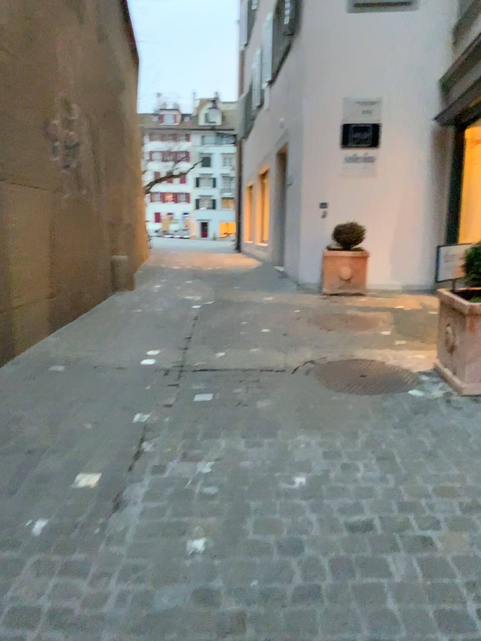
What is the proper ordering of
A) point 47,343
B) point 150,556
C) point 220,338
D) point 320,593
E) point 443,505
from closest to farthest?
1. point 320,593
2. point 150,556
3. point 443,505
4. point 47,343
5. point 220,338

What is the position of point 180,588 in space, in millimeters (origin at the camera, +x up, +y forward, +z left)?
(-841, 1622, 181)

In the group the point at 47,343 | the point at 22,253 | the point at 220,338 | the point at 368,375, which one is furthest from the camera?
the point at 220,338

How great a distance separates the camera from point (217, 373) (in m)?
3.52

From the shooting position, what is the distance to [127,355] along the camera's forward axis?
3.84 meters

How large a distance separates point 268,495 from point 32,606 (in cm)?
91

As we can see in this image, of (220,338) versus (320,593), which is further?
(220,338)

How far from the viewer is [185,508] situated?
2.04 meters

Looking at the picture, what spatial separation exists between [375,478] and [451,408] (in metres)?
0.90

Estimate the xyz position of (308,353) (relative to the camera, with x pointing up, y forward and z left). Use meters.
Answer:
(-0.29, 3.93, -0.51)

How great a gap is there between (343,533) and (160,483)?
781mm

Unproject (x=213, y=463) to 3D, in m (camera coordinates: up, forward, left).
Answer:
(-0.67, 2.37, 0.12)

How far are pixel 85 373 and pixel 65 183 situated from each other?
1973mm

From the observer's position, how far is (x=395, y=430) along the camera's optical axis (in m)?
2.66

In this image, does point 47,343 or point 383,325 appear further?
point 383,325

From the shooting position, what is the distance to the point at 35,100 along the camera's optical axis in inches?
157

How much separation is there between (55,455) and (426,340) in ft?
9.99

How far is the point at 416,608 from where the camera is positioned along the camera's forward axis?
1530 millimetres

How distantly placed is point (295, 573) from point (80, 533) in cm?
78

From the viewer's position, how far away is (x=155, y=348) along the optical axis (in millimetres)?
4070

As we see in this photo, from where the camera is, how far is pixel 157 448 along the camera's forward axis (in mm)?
2518

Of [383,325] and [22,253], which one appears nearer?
[22,253]

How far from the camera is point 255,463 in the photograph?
236 centimetres
